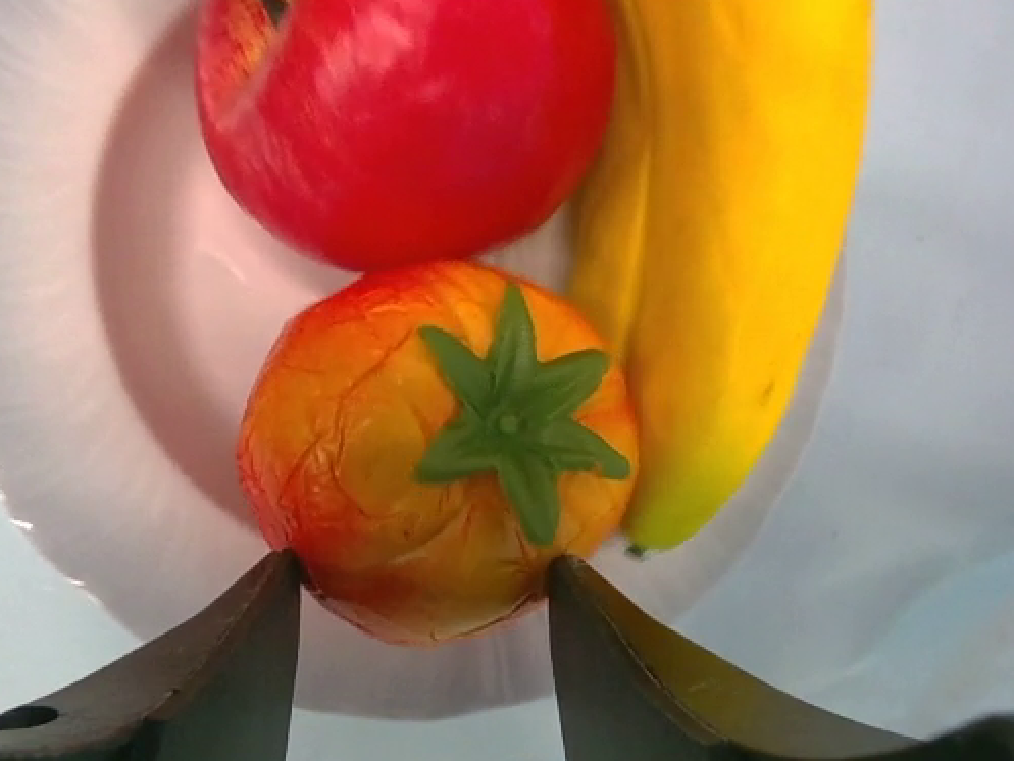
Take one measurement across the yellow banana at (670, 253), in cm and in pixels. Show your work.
Physical span ~ 5.2 cm
Opposite edges: (573, 238), (830, 278)
Span in pixels = sqrt((830 - 573)**2 + (278 - 238)**2) = 260 px
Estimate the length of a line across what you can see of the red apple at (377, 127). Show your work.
Physical span ~ 7.6 cm
Opposite edges: (203, 127), (604, 127)
Span in pixels = 604 - 203 = 401 px
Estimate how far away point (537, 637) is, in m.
0.195
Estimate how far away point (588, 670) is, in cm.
11.0
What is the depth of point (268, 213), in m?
0.154
